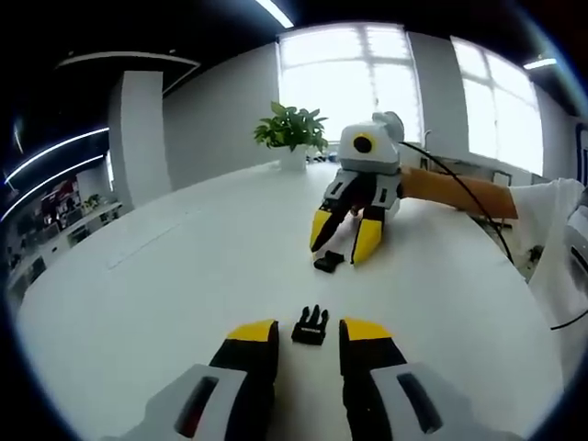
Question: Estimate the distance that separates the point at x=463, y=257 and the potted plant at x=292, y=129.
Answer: 87.3 cm

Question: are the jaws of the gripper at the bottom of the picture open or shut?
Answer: open

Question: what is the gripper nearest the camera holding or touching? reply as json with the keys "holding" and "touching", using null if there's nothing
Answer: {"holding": null, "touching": null}

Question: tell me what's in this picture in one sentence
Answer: a wrist-camera view over a white table in a bright room, with two small black pieces on it, a second yellow-tipped gripper by a person's arm, and a green plant in a white pot near the windows.

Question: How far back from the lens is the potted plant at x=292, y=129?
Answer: 83.3 cm

